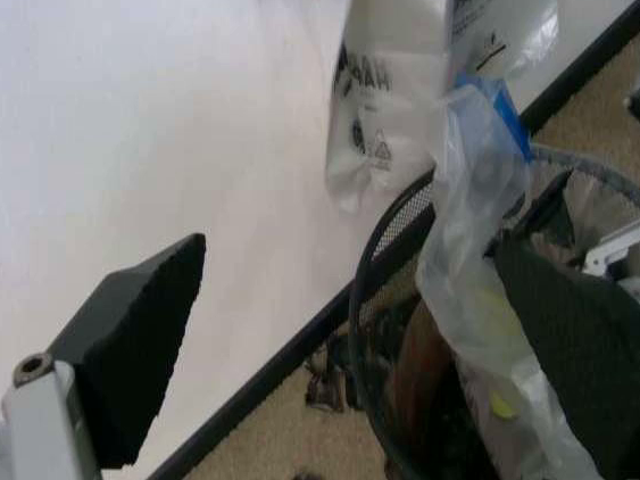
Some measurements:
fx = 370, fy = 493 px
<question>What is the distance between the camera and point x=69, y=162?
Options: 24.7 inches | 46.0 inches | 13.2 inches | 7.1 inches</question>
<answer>13.2 inches</answer>
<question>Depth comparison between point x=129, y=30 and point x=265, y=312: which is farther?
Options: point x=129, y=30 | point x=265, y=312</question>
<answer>point x=265, y=312</answer>
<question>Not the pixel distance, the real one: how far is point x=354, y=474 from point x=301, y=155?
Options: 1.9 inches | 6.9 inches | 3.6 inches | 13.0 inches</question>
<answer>13.0 inches</answer>
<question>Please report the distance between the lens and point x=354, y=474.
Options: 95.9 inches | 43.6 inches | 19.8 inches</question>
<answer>19.8 inches</answer>
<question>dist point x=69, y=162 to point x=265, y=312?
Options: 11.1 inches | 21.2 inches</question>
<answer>11.1 inches</answer>
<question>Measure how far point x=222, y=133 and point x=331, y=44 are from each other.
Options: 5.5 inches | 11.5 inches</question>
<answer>5.5 inches</answer>
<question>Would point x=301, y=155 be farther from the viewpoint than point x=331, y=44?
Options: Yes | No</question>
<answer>Yes</answer>
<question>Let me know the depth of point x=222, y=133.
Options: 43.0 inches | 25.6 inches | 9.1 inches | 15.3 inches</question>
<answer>15.3 inches</answer>
